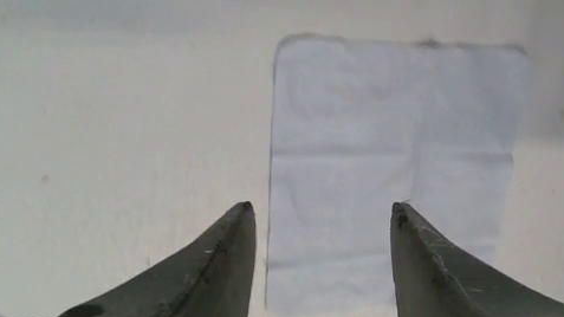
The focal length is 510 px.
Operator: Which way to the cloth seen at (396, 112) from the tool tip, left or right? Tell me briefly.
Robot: Right.
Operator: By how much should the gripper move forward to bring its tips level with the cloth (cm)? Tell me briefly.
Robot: Estimated 8.9cm.
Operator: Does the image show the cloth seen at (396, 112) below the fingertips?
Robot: No.
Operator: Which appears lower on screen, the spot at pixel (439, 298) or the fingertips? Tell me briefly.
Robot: In the photo, the spot at pixel (439, 298) appears lower than the fingertips.
